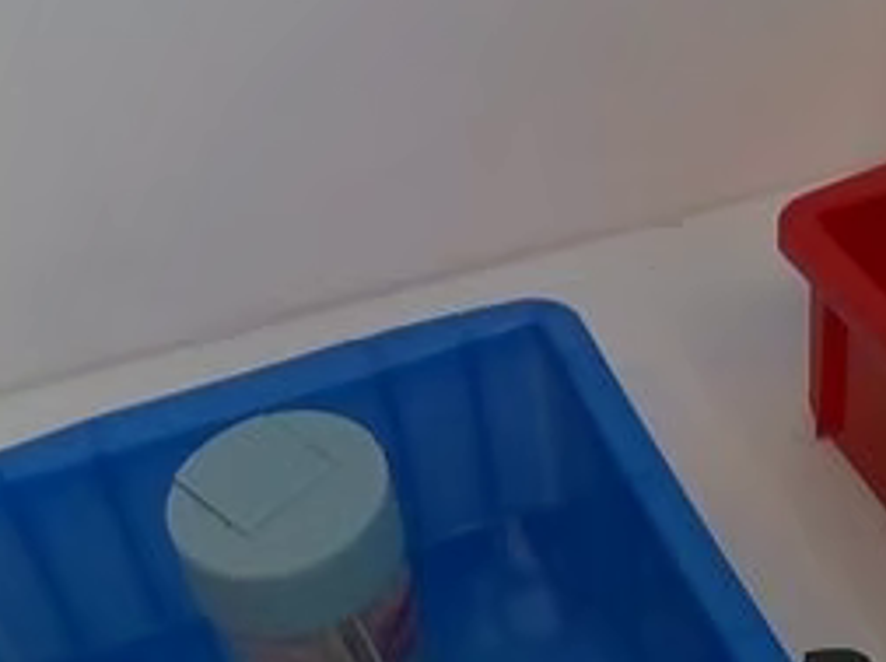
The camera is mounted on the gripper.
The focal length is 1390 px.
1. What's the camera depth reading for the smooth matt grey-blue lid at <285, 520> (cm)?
Around 28.9 centimeters.
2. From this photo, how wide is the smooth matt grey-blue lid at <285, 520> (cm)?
Around 4.5 centimeters.
